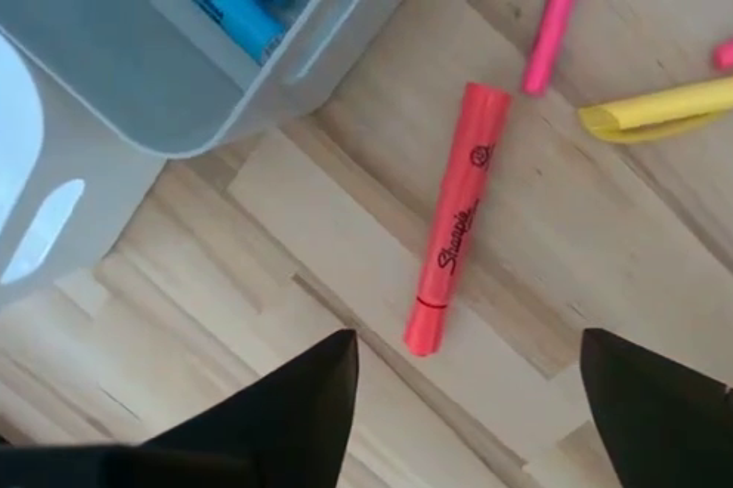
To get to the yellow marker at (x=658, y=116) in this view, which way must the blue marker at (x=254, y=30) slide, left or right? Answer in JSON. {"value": "right"}
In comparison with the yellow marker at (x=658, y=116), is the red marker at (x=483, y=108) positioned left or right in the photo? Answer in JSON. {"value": "left"}
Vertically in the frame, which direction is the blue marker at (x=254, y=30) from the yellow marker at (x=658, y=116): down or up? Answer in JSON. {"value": "up"}
